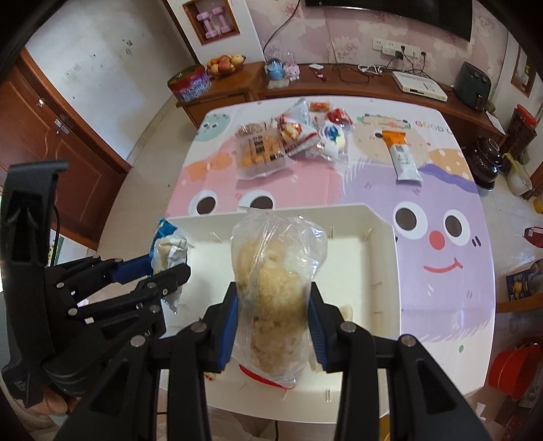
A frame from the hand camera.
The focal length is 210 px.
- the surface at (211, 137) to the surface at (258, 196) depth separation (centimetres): 10.4
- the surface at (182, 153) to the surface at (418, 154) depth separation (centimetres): 120.1
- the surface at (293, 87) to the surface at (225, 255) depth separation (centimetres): 64.5
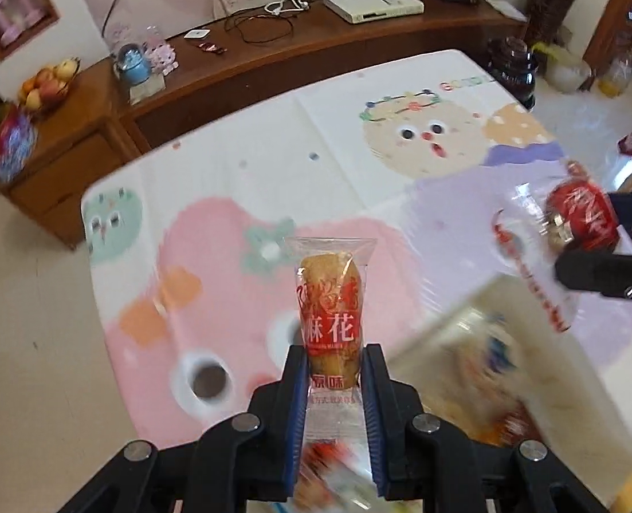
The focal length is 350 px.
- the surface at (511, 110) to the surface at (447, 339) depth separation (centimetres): 12.9
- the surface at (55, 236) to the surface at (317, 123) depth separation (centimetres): 62.1
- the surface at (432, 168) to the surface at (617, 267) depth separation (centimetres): 30.9
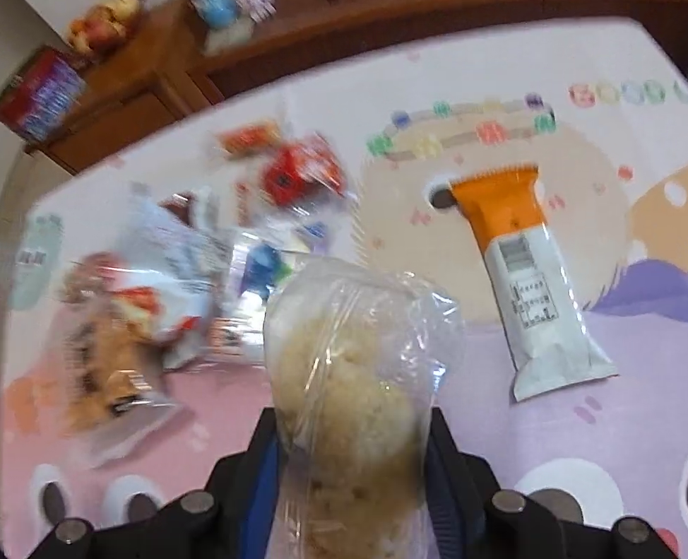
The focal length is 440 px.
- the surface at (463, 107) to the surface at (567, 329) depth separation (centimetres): 9.2
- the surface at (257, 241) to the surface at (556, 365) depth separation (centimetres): 4.7
